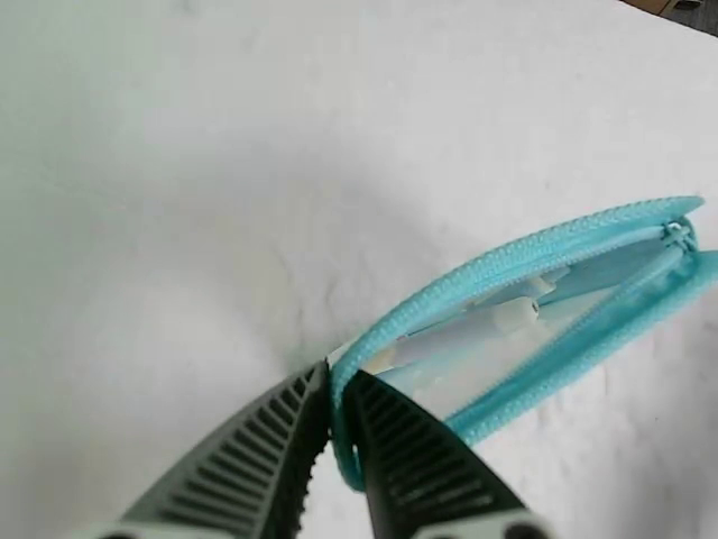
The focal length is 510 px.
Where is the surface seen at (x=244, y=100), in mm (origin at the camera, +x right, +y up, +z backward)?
(-80, 119, -353)

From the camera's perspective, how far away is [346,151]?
0.349 meters

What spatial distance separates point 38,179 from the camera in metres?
0.327

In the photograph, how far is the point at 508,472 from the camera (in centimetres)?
30.2

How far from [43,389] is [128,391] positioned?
48 mm

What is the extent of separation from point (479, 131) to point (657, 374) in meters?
0.198

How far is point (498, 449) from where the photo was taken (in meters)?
0.305

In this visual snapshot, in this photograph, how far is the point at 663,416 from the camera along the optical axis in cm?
31.7

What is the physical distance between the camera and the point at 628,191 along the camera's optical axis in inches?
14.03

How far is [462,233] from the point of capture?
0.339m

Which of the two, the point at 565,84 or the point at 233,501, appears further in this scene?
the point at 565,84

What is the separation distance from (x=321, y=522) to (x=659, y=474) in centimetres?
20.5

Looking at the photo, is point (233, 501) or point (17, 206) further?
point (17, 206)

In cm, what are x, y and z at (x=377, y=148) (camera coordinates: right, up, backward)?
(1.2, 8.5, -35.1)

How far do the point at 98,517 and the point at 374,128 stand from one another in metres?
0.291

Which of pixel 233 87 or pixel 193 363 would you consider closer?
pixel 193 363

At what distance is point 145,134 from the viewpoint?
13.42 inches
